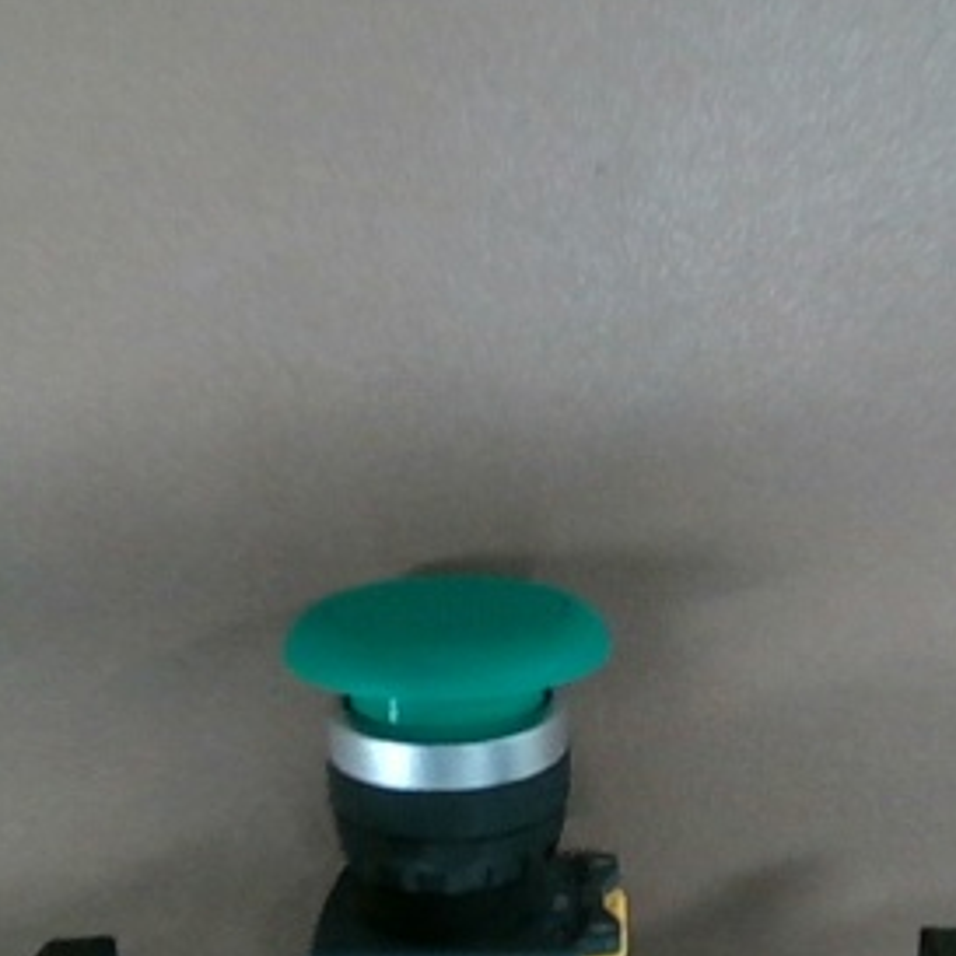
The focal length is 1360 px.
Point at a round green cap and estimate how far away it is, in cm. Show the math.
Location: (442, 660)
Opposite edges: (285, 658), (604, 658)
Size in pixels = 604 - 285 = 319 px
True size ≈ 3.8 cm
Depth = focal length · true size / size in pixels = 1360 · 3.8 / 319 = 16.2 cm
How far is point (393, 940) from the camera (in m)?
0.161
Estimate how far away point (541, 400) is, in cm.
17.7
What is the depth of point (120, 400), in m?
0.175
